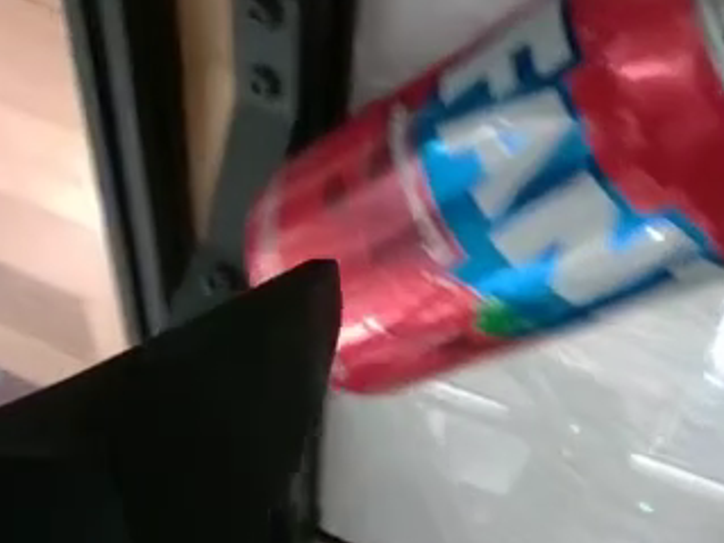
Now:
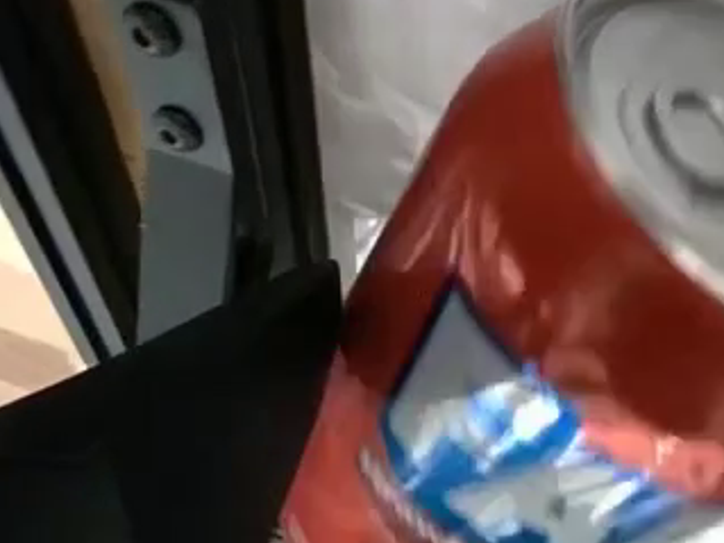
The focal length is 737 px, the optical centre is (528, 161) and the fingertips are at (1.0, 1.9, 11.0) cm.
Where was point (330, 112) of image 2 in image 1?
[360, 85]
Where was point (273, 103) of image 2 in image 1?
[327, 74]
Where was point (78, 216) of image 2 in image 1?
[153, 161]
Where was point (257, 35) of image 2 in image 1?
[327, 23]
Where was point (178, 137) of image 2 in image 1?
[262, 90]
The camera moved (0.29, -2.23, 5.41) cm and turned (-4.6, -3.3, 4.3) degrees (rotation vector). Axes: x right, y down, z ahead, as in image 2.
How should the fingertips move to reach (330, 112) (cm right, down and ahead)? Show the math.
In image 1: (360, 85)
Lens distortion: small
Corrected for the turn = (360, 85) rotated by (4.6, 3.3, -4.3) degrees = (395, 37)
Parallax in y = 37 − 112 = -75 px
Pixels from centre = 37 − 161 = -124 px
Depth = (focal length × move down − pixels from centre × move ahead) / parallax = (737 × (-2.23) − (-124) × 5.41) / (-75) = (-1643.51 − (-670.84)) / (-75) = -972.67 / (-75) = 13.0 cm
Right of the camera = (x − centre x) × depth / focal length = (330 − 528) × 13.0 / 737 = -3.5 cm
Down from the camera = (y − centre y) × depth / focal length = (112 − 161) × 13.0 / 737 = -0.9 cm
Offset = (right, down, depth) − fingertips = (-3.5, -0.9, 13.0) − (1.0, 1.9, 11.0) = (-4.5, -2.8, 2.0) cm
Between the fingers? no
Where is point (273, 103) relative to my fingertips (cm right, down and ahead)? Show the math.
In image 1: (327, 74)
Lens distortion: small
Corrected for the turn = (327, 74) rotated by (4.6, 3.3, -4.3) degrees = (362, 29)
Parallax in x = 362 − 273 = 89 px
Pixels from centre = 362 − 528 = -166 px
Depth = (focal length × move right − pixels from centre × move ahead) / parallax = (737 × 0.29 − (-166) × 5.41) / 89 = (213.73 − (-898.06)) / 89 = 1111.79 / 89 = 12.5 cm
Right of the camera = (x − centre x) × depth / focal length = (273 − 528) × 12.5 / 737 = -4.3 cm
Down from the camera = (y − centre y) × depth / focal length = (103 − 161) × 12.5 / 737 = -1.0 cm
Offset = (right, down, depth) − fingertips = (-4.3, -1.0, 12.5) − (1.0, 1.9, 11.0) = (-5.3, -2.9, 1.5) cm
Between the fingers? no
